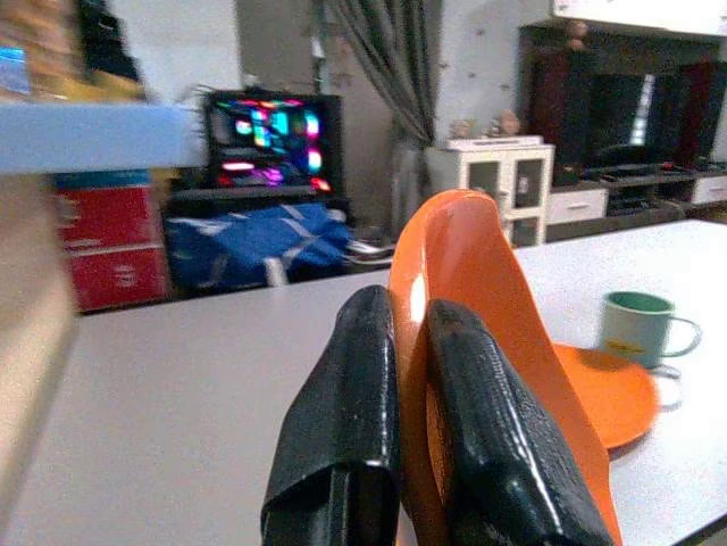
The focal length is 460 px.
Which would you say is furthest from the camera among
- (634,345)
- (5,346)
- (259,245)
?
(259,245)

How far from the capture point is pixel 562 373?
200mm

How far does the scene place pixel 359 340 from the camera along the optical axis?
74 mm

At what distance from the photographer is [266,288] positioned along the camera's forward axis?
86.1 cm

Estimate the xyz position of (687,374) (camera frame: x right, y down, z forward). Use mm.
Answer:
(385, 124, 546)

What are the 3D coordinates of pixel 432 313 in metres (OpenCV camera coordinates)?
(0.012, 0.008, 0.084)

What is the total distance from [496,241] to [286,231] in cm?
75.5

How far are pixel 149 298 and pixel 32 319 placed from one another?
1.017ft

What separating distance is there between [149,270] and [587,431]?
79.1cm

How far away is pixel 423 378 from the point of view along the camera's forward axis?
81 millimetres

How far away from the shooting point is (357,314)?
0.267 feet

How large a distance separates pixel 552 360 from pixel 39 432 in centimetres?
49.9

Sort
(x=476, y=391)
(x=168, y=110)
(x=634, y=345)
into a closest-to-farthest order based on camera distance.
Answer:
(x=476, y=391)
(x=168, y=110)
(x=634, y=345)

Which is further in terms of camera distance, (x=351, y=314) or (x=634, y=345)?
(x=634, y=345)

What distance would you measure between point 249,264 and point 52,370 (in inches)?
14.02

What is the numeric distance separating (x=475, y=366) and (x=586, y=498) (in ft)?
0.070

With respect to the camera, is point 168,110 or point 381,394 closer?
point 381,394

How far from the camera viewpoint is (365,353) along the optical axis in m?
0.071

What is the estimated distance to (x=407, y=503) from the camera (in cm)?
6.9

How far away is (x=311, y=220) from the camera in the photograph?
0.969 m

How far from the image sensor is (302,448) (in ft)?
0.202

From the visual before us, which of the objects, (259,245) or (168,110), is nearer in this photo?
(168,110)

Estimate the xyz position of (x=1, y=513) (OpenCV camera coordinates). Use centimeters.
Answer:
(-29.2, 19.3, 36.7)
